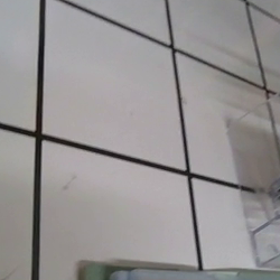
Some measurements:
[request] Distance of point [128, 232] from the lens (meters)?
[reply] 0.228 m.
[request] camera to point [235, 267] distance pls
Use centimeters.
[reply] 26.3 cm.
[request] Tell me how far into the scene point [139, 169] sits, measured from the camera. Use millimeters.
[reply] 254 mm.
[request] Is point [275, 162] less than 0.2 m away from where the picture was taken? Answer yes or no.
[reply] No.
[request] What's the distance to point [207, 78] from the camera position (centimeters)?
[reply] 33.4 cm.
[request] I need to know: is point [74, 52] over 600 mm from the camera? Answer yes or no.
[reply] No.
